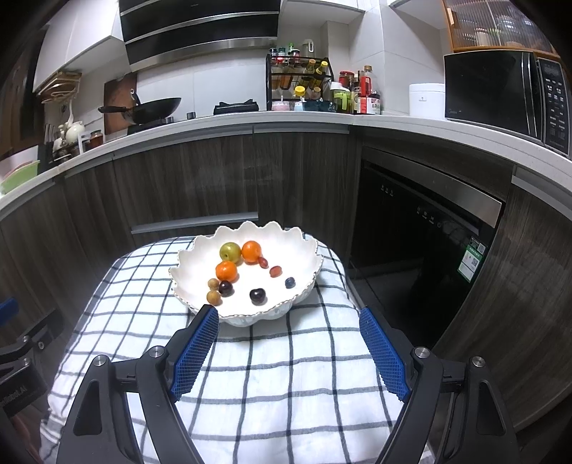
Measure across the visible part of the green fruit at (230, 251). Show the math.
True span ≈ 4.7 cm
Opposite edges: (219, 249), (241, 254)
Span in the image = √((241 - 219)² + (254 - 249)²) = 23 px
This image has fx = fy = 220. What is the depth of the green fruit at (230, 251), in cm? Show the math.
Distance = focal length · true span / span in the image = 220 · 4.7 / 23 = 45.0 cm
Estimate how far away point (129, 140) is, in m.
0.580
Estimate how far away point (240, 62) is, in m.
0.912
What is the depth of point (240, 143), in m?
0.702
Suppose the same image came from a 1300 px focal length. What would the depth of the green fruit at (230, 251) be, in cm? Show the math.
Distance = focal length · true span / span in the image = 1300 · 4.7 / 23 = 265.7 cm
